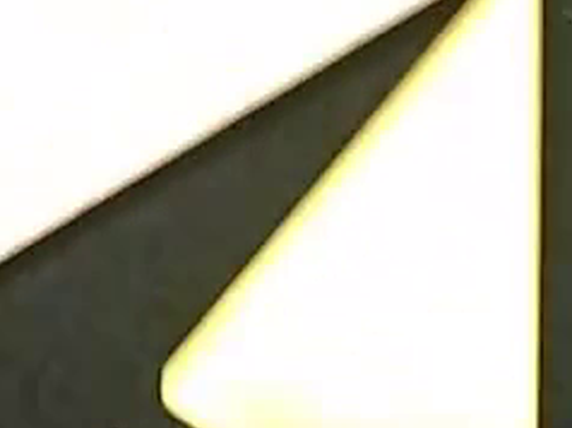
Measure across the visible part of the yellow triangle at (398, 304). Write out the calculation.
Physical size: about 4.4 cm
Edge pixels: (215, 303), (540, 306)
Size in the image = sqrt((540 - 215)^2 + (306 - 303)^2) = 325 px
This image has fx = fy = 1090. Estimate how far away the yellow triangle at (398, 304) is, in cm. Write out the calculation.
Distance = focal length * physical size / size in the image = 1090 * 4.4 / 325 = 14.8 cm
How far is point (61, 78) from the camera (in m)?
0.134
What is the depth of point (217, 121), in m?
0.137
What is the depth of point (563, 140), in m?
0.140
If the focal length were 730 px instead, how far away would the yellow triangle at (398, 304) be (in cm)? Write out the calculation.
Distance = focal length * physical size / size in the image = 730 * 4.4 / 325 = 9.9 cm
